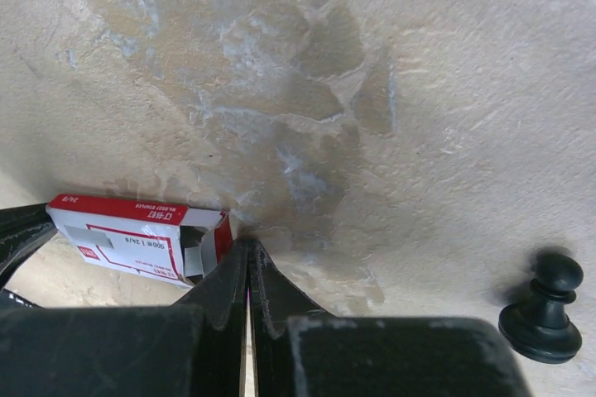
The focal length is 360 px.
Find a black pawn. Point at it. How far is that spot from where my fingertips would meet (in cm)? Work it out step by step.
Where the fingertips would meet: at (247, 267), depth ≈ 14.8 cm
Black pawn: at (544, 310), depth ≈ 10.8 cm
Ahead = object depth - fingertip depth = 10.8 - 14.8 = -4.0 cm
Right of the fingertips ≈ 9.1 cm
Down from the fingertips ≈ 0.6 cm
Distance = √(ahead² + right² + down²) = √((-4.0)² + 9.1² + 0.6²) = 10.0 cm
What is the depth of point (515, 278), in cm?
11.8
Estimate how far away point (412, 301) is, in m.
0.142
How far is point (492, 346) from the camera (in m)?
0.032
